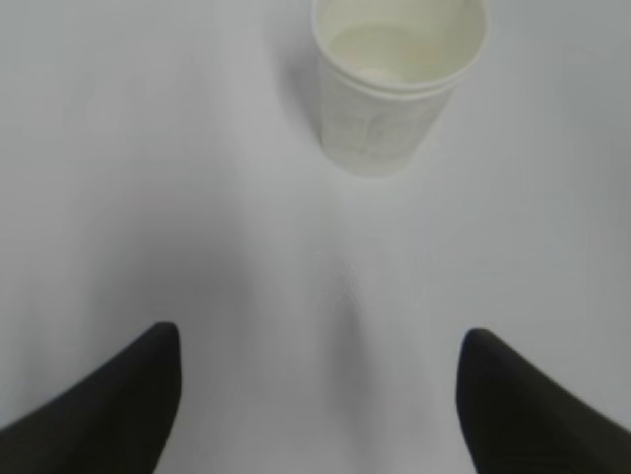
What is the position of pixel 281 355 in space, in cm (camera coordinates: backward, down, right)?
(-21.1, 5.8, -1.5)

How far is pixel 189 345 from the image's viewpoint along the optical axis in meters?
0.211

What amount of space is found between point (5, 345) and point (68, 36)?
17.7 cm

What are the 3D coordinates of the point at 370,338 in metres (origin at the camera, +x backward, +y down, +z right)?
(-0.217, 0.052, 0.024)

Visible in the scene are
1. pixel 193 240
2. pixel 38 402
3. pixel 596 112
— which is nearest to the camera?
pixel 38 402

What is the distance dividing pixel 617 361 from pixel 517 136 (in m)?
0.123

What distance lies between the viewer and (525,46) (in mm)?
299

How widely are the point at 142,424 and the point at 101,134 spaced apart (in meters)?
0.199

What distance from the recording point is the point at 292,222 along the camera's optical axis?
0.239m

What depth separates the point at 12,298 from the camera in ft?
0.704

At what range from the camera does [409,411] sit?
20.5 cm

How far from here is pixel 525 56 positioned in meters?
0.296

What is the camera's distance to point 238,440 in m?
0.196

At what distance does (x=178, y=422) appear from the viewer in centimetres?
19.8

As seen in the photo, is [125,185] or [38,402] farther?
[125,185]

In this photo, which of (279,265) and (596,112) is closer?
(279,265)

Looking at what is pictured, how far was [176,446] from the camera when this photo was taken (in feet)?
0.636

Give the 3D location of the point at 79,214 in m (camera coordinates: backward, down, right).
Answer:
(-0.234, -0.003, -0.113)

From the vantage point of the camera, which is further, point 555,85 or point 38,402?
point 555,85

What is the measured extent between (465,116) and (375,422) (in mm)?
170

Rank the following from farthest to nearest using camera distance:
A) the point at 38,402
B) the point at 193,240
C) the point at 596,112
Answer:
1. the point at 596,112
2. the point at 193,240
3. the point at 38,402

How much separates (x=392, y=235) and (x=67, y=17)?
0.229m
